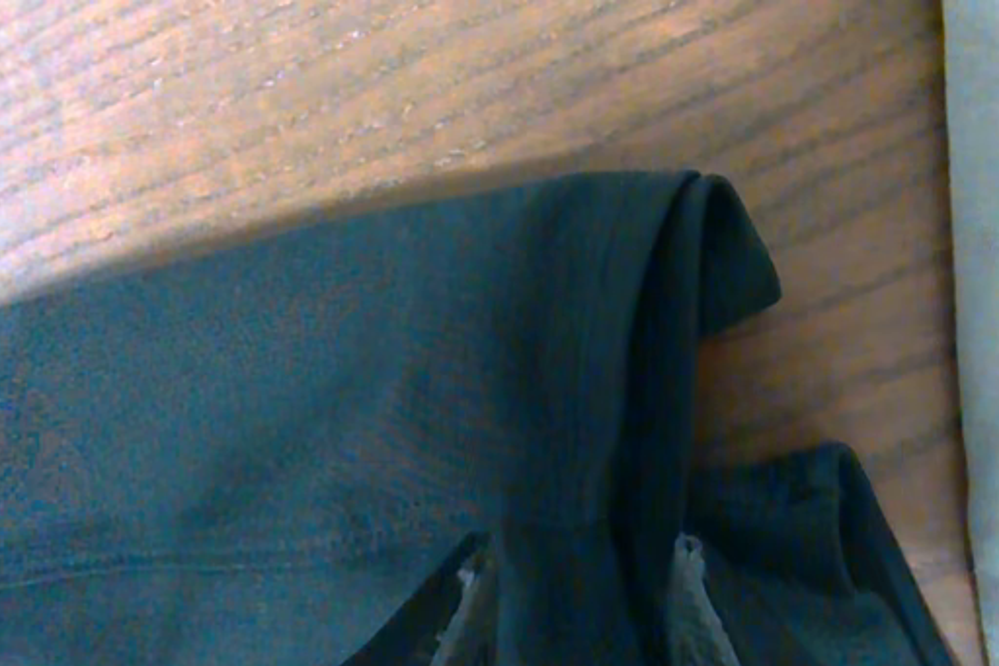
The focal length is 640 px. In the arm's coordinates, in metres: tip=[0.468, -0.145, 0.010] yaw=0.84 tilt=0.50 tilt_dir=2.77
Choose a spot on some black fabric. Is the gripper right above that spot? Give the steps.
Black fabric: pixel (340, 397)
Going straight down, the gripper lands at: (594, 560)
Offset right in the picture ≈ -0.050 m
Offset up in the picture ≈ 0.025 m
Picture right, in the arm's axes = (cos(yaw), sin(yaw)) = (cos(0.84), sin(0.84)) = (0.667, 0.745)
Picture up, in the arm's axes = (-sin(yaw), cos(yaw)) = (-0.745, 0.667)
Move = offset right × picture right + offset up × picture up = -0.050 × (0.667, 0.745) + 0.025 × (-0.745, 0.667) = (-0.052, -0.021) m
Target = tip + move = (0.468, -0.145) + (-0.052, -0.021) = (0.416, -0.166) m
Length of the move = √((-0.052)² + (-0.021)²) = 0.056 m
Lined up (within 0.02 m)? 0.056 ≥ 0.02, so no
